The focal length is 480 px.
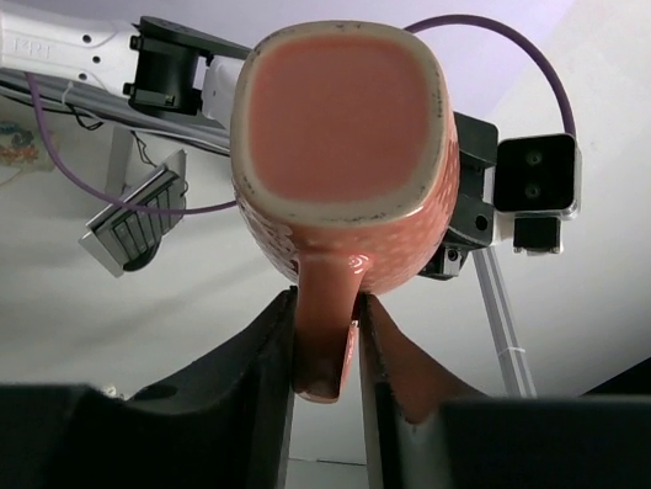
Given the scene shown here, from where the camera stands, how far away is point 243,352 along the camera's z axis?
0.096 m

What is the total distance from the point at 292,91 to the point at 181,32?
43.6 centimetres

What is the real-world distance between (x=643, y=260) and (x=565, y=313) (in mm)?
277

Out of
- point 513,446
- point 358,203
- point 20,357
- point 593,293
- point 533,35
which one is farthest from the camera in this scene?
point 20,357

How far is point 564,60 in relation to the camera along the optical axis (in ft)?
2.662

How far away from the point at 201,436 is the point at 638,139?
114.1 centimetres

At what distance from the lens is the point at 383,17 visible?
0.727 metres

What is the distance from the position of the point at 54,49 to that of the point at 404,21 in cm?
49.7

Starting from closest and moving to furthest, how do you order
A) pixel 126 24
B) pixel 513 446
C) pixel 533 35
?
pixel 513 446 → pixel 126 24 → pixel 533 35

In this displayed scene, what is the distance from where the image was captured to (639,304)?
56.61 inches

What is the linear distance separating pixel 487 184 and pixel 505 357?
556 millimetres

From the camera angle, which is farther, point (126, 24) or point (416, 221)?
point (126, 24)

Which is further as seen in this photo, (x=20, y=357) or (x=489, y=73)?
(x=20, y=357)

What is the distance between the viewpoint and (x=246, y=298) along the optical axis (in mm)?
1352

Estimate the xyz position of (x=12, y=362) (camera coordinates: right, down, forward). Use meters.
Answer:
(-0.970, 0.367, 1.529)

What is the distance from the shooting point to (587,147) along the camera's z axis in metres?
0.963

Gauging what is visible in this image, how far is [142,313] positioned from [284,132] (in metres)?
1.391

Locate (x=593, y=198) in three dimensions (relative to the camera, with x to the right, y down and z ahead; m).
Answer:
(0.619, -0.105, 1.078)

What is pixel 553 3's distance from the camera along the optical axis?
2.398 feet

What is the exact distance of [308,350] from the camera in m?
0.117

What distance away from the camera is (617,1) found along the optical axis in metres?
0.738

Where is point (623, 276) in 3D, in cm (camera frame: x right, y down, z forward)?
(84.5, 9.1, 132.1)

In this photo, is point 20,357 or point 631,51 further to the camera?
point 20,357
